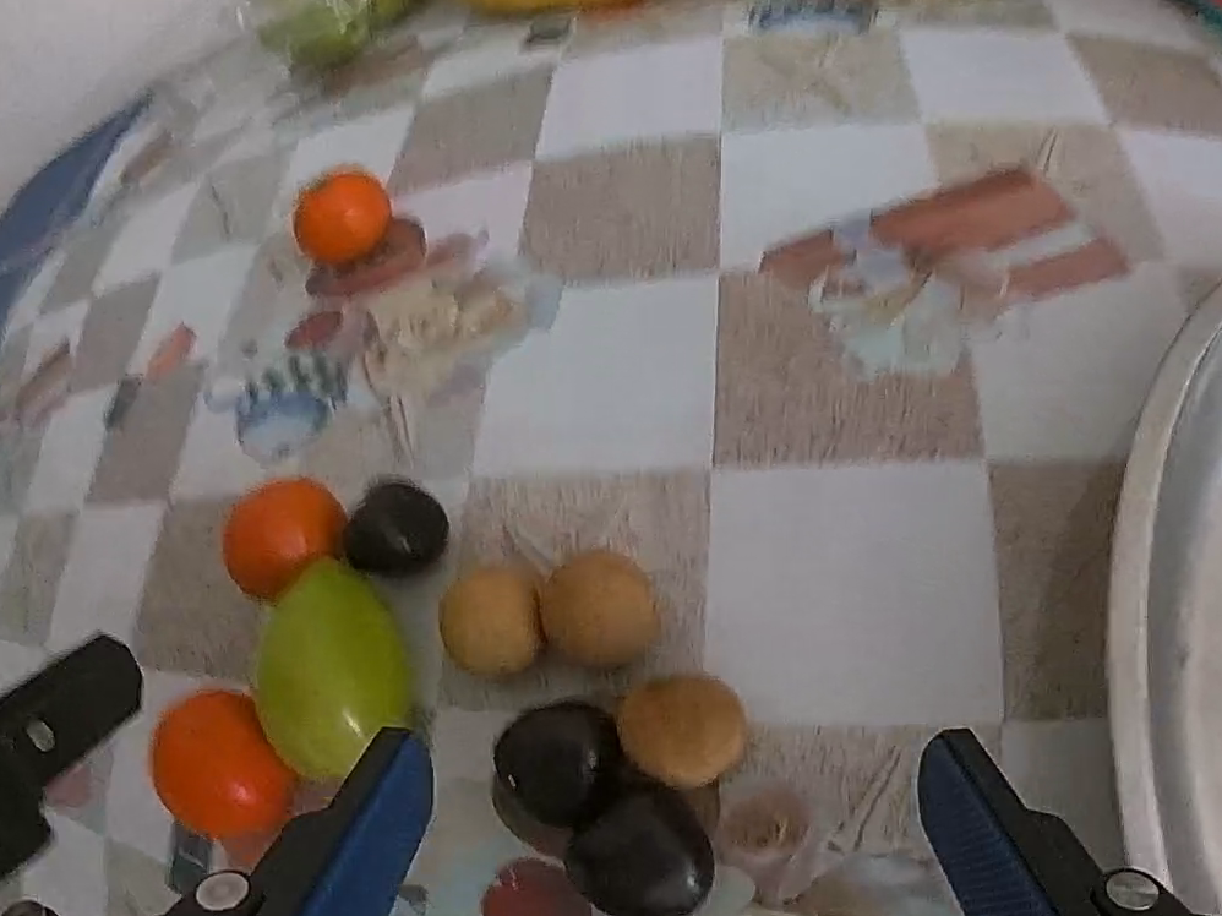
Input: If someone behind the camera can't find the green mango, should I say check to the left or right of the brown longan?
A: right
B: left
Output: B
Input: Is pulling the brown longan to the right in the photo a way to move it away from the green mango?
A: no
B: yes
Output: B
